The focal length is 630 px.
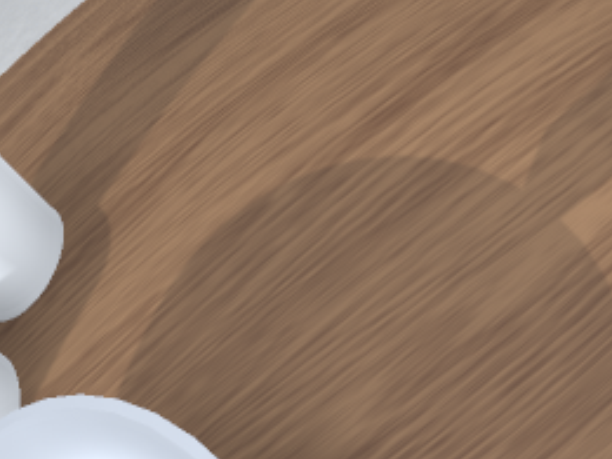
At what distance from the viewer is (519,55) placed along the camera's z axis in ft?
0.607

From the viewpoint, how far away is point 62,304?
21.4cm

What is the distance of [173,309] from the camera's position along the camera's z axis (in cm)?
19.0

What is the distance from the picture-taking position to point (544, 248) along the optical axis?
0.492 ft
